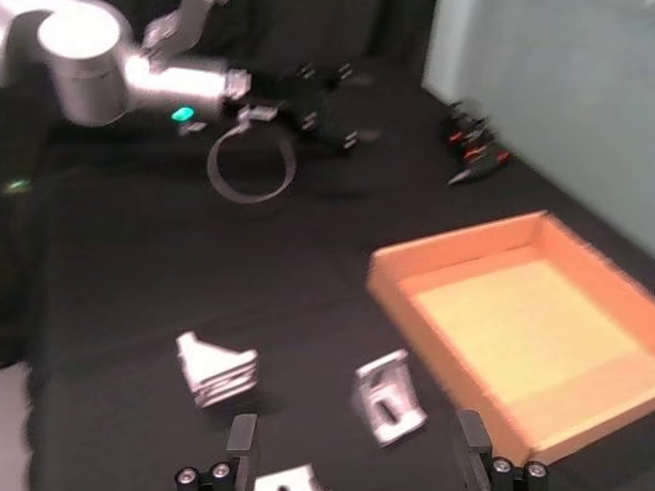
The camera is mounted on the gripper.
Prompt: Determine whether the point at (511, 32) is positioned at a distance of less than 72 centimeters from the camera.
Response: No.

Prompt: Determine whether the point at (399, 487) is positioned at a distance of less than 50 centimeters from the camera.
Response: Yes.

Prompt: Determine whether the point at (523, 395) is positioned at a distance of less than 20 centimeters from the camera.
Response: No.

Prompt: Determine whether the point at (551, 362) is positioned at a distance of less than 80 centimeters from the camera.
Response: Yes.

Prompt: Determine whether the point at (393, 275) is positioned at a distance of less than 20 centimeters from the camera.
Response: No.

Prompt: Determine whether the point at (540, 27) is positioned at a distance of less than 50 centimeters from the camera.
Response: No.

